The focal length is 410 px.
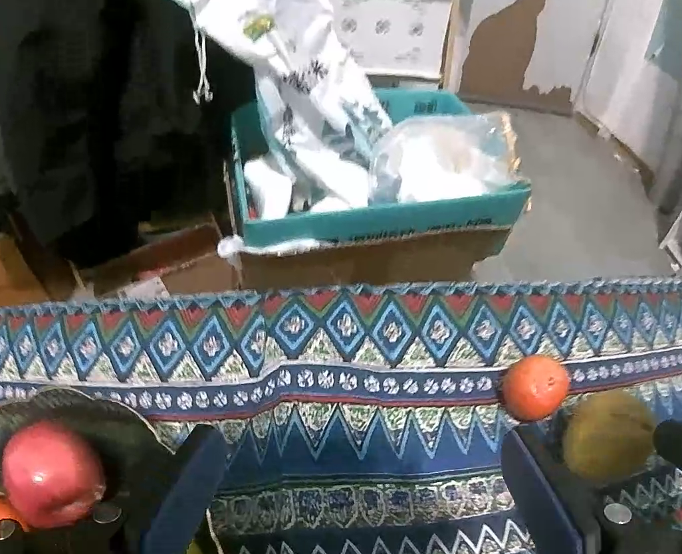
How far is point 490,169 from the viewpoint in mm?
462

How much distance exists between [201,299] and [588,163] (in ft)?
4.822

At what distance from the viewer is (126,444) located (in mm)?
205

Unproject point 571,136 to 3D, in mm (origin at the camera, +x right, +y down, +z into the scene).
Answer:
(924, -600, 1408)

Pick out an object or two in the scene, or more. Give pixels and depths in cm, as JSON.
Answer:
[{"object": "patterned blue tablecloth", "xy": [364, 508], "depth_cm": 20.0}, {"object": "small orange", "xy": [534, 386], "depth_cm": 23.5}, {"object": "red apple", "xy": [50, 482], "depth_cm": 16.7}, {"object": "dark plate", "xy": [124, 434], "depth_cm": 20.4}, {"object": "brownish-green pear", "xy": [606, 434], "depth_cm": 18.9}]

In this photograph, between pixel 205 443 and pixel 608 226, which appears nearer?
pixel 205 443

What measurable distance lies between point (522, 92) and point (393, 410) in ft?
5.514

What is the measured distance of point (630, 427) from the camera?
181mm

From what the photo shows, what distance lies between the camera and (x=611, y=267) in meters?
0.910

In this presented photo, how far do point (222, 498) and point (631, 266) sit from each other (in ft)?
3.722

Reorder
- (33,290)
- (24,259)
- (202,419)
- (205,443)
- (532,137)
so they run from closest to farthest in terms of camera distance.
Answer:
(205,443), (202,419), (24,259), (33,290), (532,137)

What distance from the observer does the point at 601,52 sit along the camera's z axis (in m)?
1.274

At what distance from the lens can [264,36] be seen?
1.186ft

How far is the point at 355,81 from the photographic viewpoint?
1.723 ft

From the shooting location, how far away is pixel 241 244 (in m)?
0.430

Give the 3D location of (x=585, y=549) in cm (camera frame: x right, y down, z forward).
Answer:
(4.7, 5.1, 5.5)

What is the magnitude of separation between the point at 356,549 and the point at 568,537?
16.0cm

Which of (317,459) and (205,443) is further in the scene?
(317,459)
